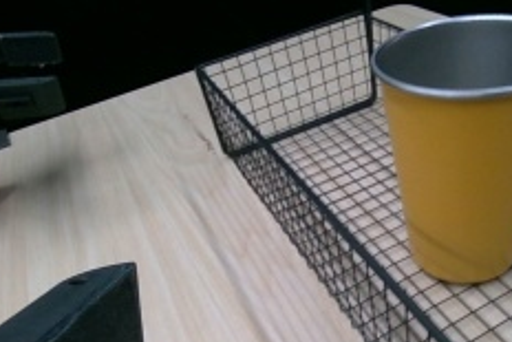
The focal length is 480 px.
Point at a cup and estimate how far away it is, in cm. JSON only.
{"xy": [471, 157], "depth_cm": 19.2}
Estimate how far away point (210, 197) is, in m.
0.357
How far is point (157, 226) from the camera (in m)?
0.340
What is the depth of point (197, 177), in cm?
38.2
